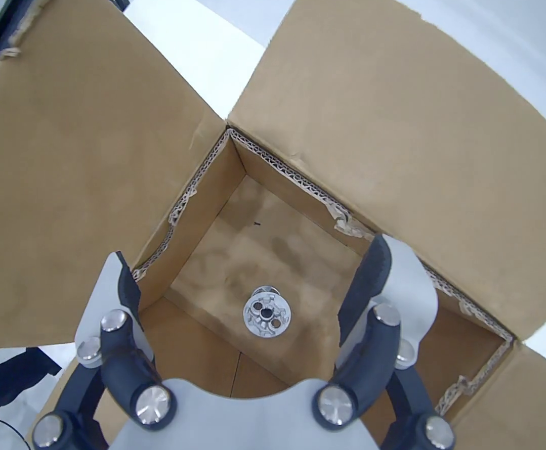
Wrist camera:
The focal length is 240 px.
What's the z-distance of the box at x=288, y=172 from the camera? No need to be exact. ~20 cm
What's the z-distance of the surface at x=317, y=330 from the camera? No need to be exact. ~35 cm
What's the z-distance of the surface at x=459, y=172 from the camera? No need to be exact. ~18 cm
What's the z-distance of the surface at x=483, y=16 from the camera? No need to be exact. ~94 cm
